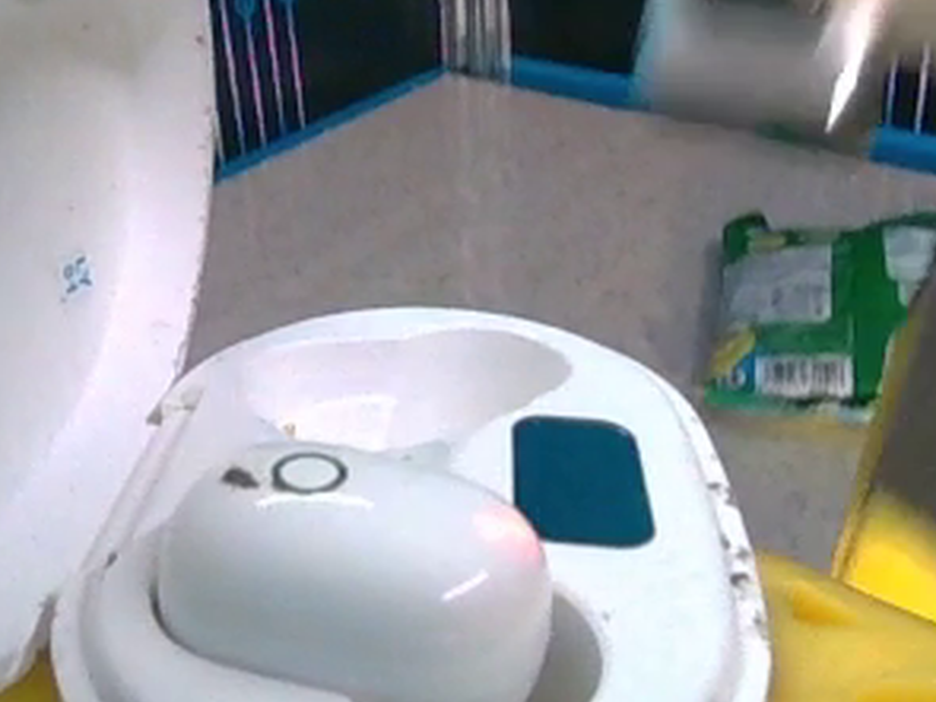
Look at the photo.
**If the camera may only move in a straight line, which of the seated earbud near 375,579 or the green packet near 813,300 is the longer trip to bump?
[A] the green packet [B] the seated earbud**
[A] the green packet

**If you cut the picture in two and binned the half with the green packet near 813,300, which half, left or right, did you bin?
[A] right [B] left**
[A] right

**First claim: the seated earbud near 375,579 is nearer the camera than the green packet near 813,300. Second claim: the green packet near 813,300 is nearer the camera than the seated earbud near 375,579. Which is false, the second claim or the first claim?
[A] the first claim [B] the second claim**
[B] the second claim

